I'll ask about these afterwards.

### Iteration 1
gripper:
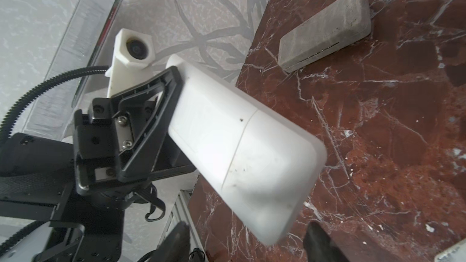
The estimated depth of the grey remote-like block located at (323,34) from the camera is 33.2cm.

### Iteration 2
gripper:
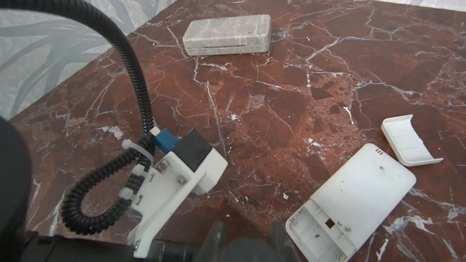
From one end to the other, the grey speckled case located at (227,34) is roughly 16.2cm.
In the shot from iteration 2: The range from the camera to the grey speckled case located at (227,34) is 36.5cm.
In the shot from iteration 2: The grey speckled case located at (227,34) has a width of 7.1cm.
